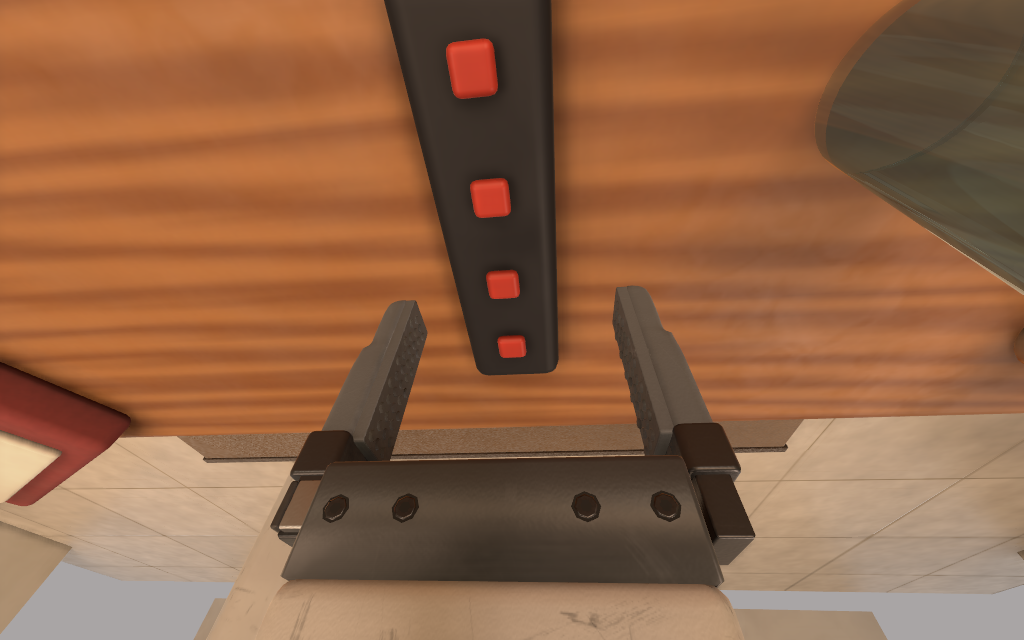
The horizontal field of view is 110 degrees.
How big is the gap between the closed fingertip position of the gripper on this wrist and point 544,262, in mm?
54

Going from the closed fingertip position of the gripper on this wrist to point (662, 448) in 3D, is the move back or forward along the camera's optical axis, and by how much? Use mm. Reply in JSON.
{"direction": "back", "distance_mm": 45}

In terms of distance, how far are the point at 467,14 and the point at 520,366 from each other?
171 mm

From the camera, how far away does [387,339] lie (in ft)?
0.370

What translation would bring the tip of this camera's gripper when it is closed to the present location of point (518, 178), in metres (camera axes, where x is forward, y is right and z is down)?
(0.018, 0.001, -0.055)

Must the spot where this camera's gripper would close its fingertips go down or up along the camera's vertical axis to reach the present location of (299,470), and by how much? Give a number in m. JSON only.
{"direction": "down", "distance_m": 0.036}

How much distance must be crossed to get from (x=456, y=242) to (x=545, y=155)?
0.182ft

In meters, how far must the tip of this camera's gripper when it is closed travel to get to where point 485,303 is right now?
0.066

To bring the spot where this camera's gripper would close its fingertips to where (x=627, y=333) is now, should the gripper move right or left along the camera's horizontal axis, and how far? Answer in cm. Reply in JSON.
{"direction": "right", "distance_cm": 3.3}

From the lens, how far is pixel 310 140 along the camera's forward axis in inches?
6.22

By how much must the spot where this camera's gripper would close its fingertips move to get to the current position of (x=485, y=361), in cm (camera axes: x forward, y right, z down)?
(9.5, -1.8, 2.9)

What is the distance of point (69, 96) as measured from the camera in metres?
0.150

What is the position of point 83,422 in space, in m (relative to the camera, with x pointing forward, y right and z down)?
(0.288, -0.342, 0.082)

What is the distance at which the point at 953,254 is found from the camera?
0.604ft

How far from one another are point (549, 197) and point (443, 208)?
0.154ft

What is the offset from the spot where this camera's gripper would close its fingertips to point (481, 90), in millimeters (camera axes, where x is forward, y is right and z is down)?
(-7, -12, -75)

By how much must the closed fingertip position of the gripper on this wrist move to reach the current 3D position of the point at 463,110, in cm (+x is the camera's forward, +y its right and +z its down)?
(0.2, -1.9, -7.4)

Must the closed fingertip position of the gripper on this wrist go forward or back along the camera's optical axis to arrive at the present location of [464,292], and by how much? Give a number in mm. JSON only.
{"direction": "forward", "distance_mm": 60}

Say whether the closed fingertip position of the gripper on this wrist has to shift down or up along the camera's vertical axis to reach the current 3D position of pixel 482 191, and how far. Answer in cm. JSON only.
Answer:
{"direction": "up", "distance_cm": 4.9}

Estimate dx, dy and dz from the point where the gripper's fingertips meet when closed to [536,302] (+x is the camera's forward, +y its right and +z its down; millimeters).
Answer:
(62, 12, -6)
